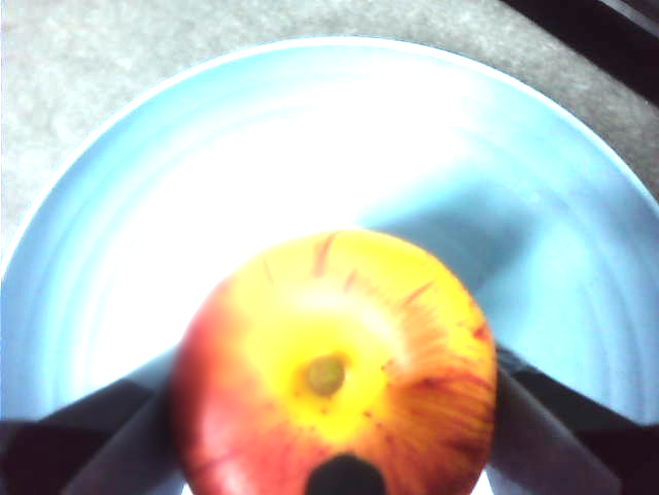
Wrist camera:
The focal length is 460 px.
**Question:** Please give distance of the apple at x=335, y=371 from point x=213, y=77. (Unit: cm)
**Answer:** 9.2

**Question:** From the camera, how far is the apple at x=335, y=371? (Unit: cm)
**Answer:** 7.8

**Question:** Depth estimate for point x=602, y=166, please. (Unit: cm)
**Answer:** 12.4

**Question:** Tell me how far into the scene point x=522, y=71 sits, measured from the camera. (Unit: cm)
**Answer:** 14.8

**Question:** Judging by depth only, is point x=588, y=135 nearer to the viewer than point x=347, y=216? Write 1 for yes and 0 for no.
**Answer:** 1

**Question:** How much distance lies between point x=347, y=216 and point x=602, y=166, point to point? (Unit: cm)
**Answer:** 7.1

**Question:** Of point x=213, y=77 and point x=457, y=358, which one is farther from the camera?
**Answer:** point x=213, y=77

